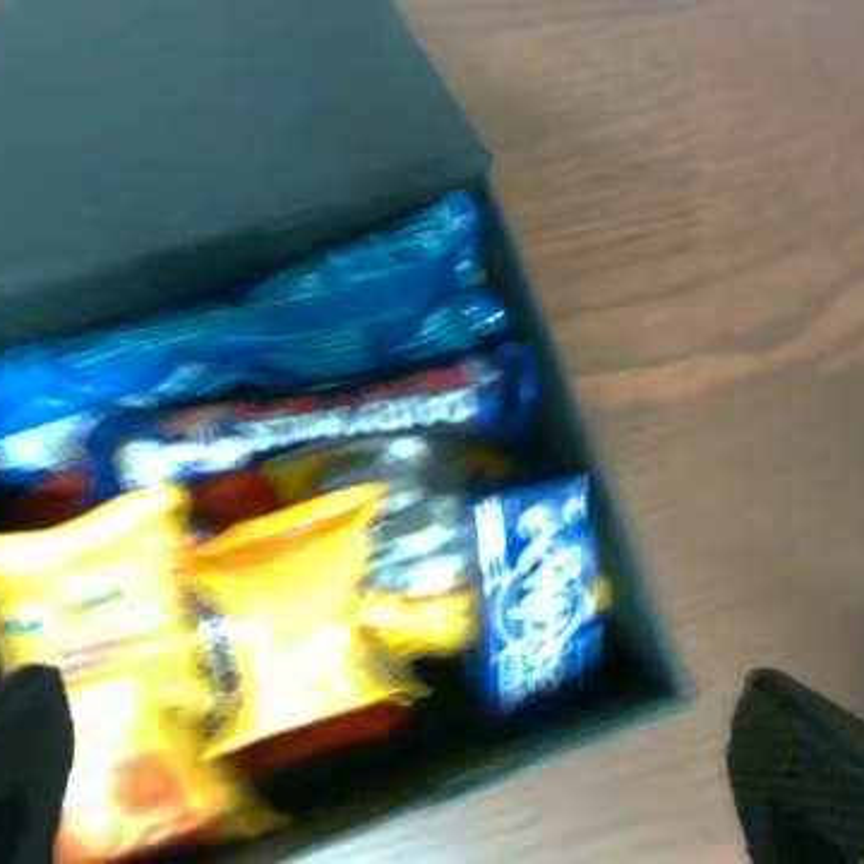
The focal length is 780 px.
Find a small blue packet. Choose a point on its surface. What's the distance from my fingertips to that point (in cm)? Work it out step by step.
Where the fingertips would meet: at (387, 710), depth ≈ 9.5 cm
Small blue packet: at (536, 656), depth ≈ 24.3 cm
Forward = object depth − fingertip depth = 24.3 − 9.5 = 14.8 cm
Right of the fingertips ≈ 4.5 cm
Down from the fingertips ≈ 3.5 cm
Total distance = √(forward² + right² + down²) = √(14.8² + 4.5² + 3.5²) = 15.9 cm
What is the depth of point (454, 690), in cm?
26.6
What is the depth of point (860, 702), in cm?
30.7
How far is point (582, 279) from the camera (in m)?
0.339
